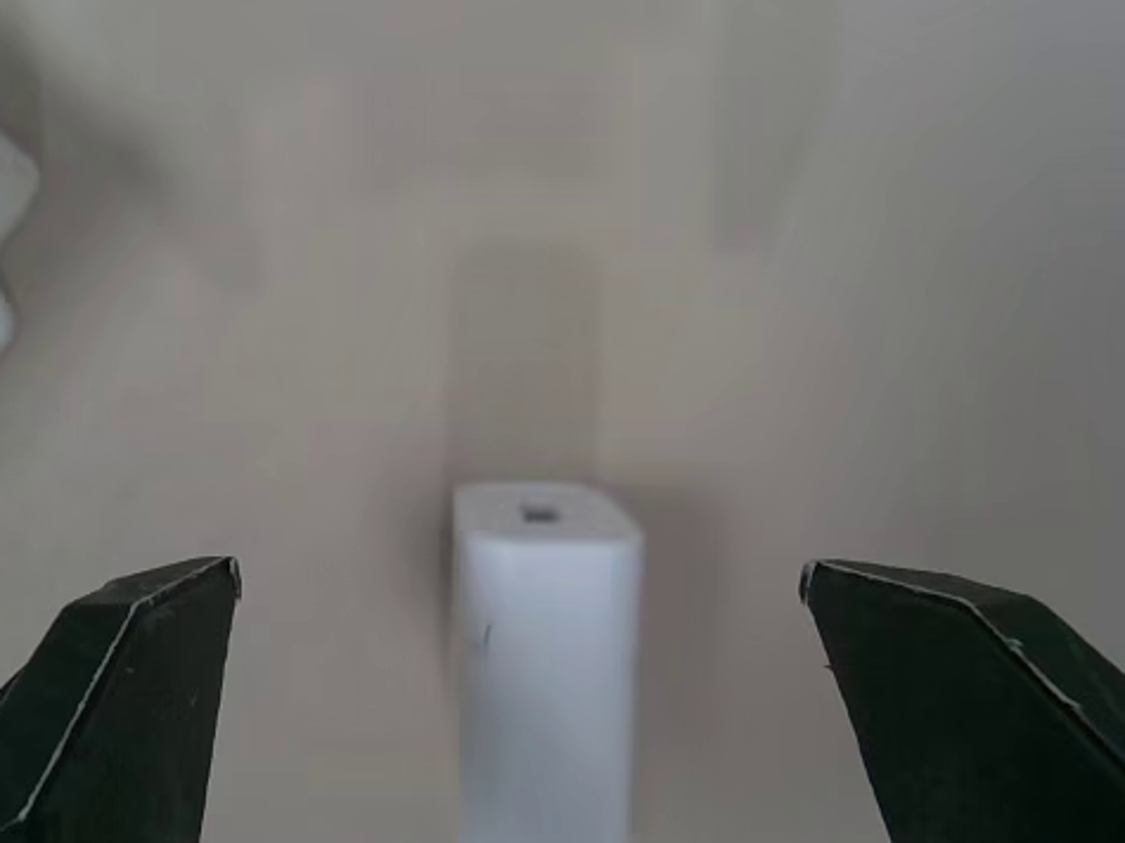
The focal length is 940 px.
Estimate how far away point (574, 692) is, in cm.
11.7
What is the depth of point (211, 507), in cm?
14.8
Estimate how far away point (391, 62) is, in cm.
13.6
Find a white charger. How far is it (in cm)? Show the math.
Position in the image: (545, 678)
Edges: (458, 702), (636, 706)
Apparent size = √((636 − 458)² + (706 − 702)²) = 178 px
Real size ≈ 2.3 cm
Distance = focal length × real size ÷ apparent size = 940 × 2.3 ÷ 178 = 12.1 cm
